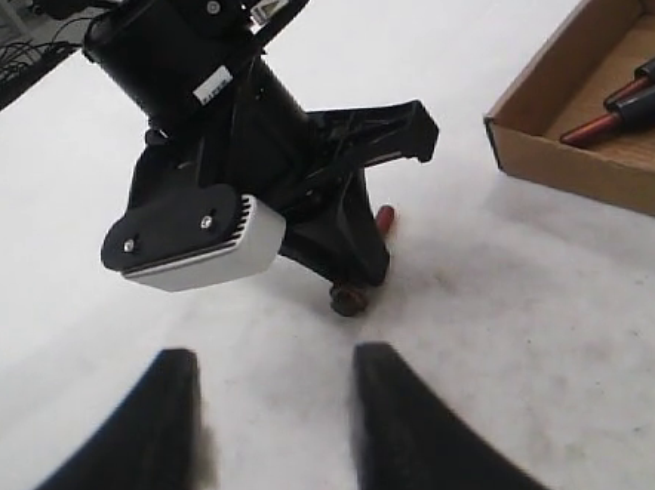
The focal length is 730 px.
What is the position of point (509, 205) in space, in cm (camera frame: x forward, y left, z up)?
(40.2, -9.8, 2.2)

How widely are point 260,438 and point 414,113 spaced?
176 mm

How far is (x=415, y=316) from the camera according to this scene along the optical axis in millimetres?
376

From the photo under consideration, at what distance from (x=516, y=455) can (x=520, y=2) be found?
33.4cm

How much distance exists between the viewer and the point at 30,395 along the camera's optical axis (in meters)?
0.436

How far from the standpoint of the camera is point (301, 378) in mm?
375

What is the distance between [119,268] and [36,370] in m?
0.210

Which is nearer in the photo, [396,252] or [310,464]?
[310,464]

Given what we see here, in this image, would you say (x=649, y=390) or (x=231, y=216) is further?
(x=649, y=390)

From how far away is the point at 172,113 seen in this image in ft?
0.927

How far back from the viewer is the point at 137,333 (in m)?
0.438

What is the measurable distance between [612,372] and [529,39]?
0.252 metres

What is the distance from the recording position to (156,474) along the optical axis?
0.084 meters

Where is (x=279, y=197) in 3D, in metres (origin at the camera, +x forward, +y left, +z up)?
(0.314, 0.021, 0.021)

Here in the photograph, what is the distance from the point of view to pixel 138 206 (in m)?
0.289

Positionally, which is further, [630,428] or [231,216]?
[630,428]

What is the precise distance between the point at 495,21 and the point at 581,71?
0.332 ft

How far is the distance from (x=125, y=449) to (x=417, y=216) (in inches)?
13.61

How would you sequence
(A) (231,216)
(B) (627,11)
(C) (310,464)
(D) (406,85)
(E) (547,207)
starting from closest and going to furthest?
(A) (231,216) < (C) (310,464) < (E) (547,207) < (B) (627,11) < (D) (406,85)

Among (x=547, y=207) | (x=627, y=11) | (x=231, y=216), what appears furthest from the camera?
(x=627, y=11)

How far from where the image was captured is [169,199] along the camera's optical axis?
10.98 inches

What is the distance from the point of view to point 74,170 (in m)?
0.590

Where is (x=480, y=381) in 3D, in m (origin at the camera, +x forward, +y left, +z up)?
(0.340, -0.069, -0.061)
